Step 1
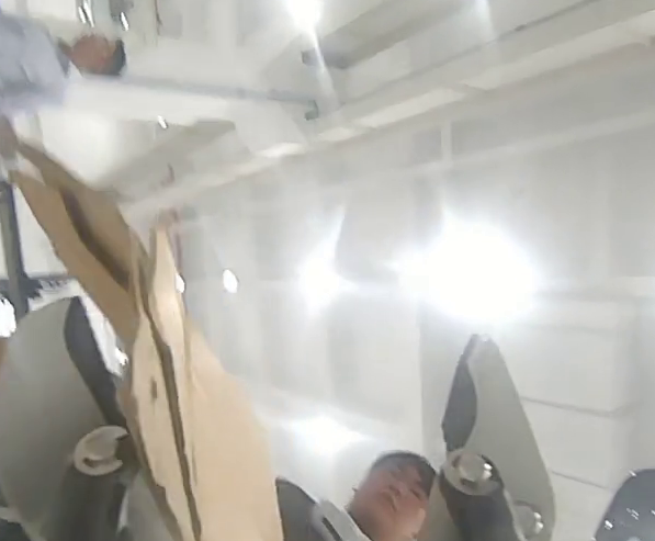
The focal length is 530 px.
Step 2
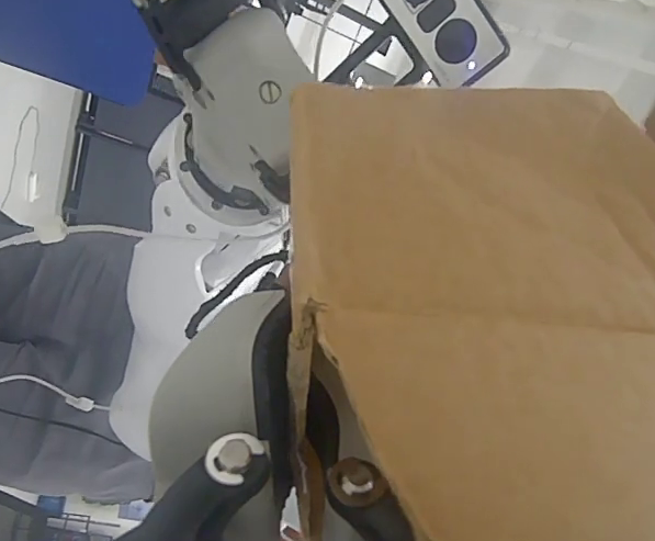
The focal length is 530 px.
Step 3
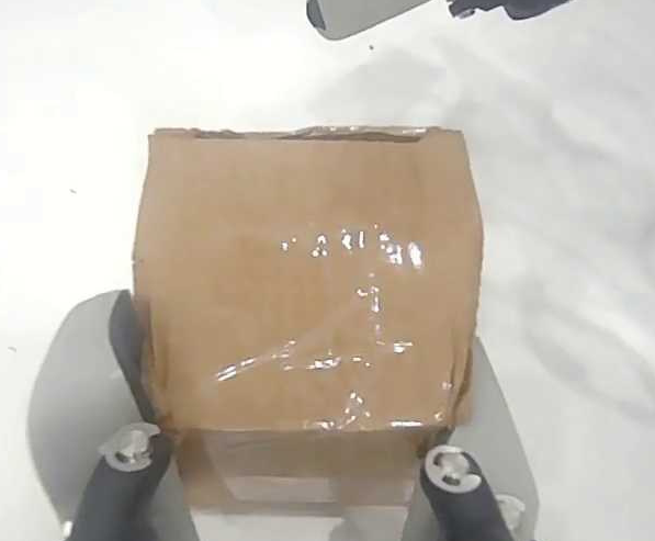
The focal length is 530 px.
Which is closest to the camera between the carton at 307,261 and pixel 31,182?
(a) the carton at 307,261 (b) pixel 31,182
(a)
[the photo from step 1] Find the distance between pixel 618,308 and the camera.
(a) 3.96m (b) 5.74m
(a)
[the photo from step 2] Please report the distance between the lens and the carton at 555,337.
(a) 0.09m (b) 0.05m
(a)
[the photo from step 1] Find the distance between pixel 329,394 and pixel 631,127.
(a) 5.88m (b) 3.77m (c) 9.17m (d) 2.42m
(b)
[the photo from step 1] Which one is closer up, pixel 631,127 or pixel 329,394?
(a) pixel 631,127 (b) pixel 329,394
(a)
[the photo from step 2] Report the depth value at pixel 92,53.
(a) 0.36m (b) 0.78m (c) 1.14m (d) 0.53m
(d)
